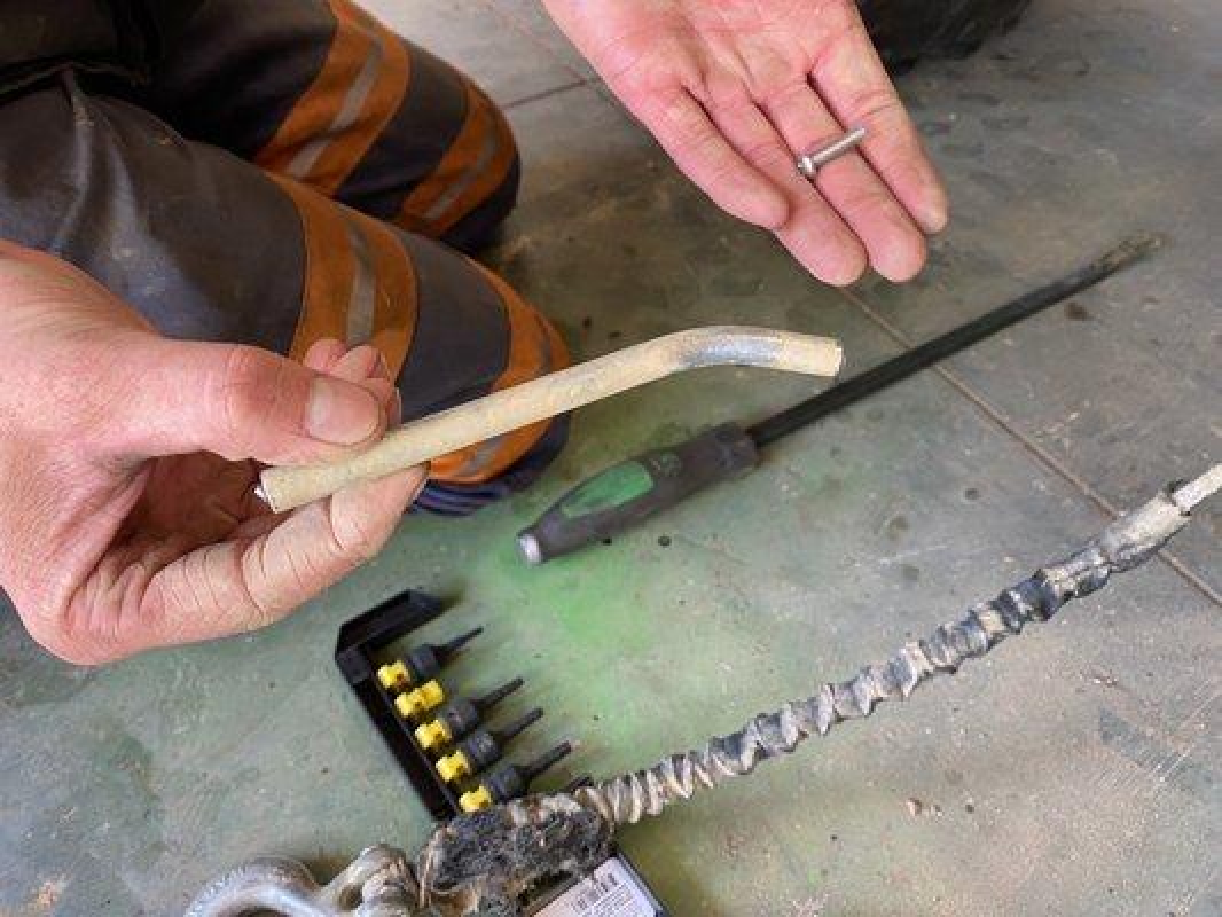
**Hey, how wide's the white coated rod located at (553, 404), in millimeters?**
13 millimeters

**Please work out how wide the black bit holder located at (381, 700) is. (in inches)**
2.1 inches

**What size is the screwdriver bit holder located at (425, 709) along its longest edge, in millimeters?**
97 millimeters

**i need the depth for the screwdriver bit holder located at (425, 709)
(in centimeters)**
64.3 centimeters

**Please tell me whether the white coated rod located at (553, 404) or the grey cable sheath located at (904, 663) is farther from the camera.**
The grey cable sheath

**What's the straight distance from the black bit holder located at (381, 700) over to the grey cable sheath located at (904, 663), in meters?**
0.224 meters

